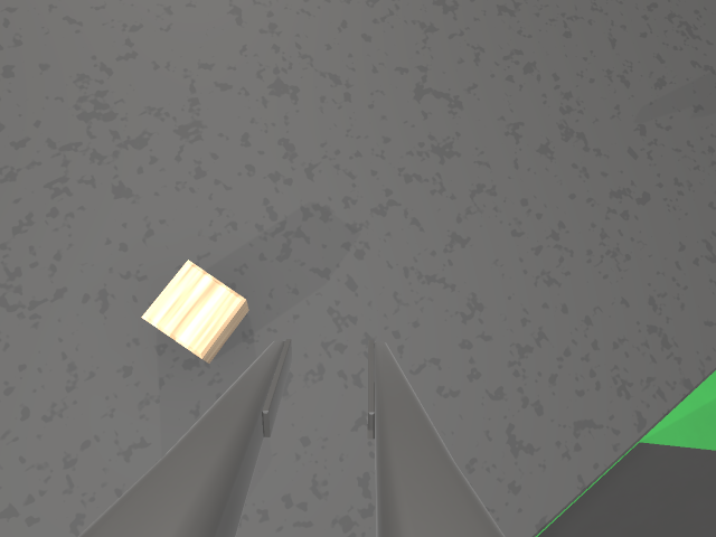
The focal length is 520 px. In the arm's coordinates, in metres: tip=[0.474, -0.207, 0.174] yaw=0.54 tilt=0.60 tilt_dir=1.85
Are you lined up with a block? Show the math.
Block: at (197, 311)
Going straight down, the gripper lands at: (306, 371)
Error right in the image ≈ -0.045 m
Error up in the image ≈ 0.020 m
Image right, in the arm's axes = (cos(yaw), sin(yaw)) = (cos(0.54), sin(0.54)) = (0.858, 0.514)
Image up, in the arm's axes = (-sin(yaw), cos(yaw)) = (-0.514, 0.858)
Move = error right × image right + error up × image up = -0.045 × (0.858, 0.514) + 0.020 × (-0.514, 0.858) = (-0.049, -0.006) m
Target = tip + move = (0.474, -0.207) + (-0.049, -0.006) = (0.425, -0.213) m
Distance to move = √((-0.049)² + (-0.006)²) = 0.049 m
Lined up (within 0.02 m)? 0.049 ≥ 0.02, so no
